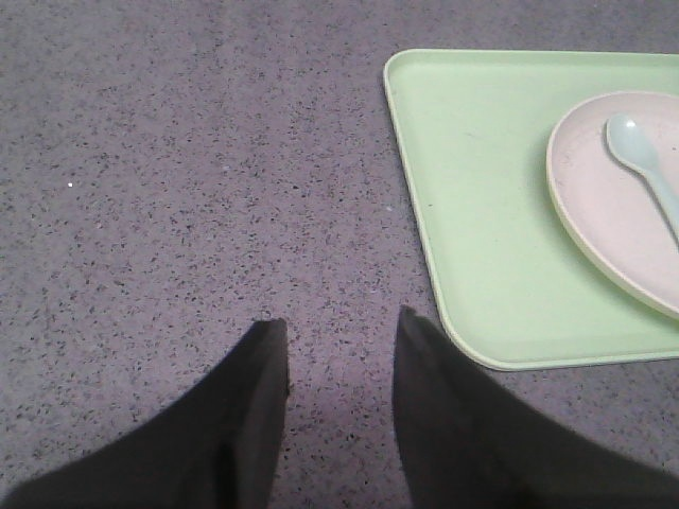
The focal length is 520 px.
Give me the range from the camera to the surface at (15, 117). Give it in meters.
0.350 m
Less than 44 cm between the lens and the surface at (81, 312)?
Yep
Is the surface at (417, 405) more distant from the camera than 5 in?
Nope
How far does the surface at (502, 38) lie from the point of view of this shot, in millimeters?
467 mm
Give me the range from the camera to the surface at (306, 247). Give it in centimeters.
31.9 cm
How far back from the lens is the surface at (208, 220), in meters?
0.322 m
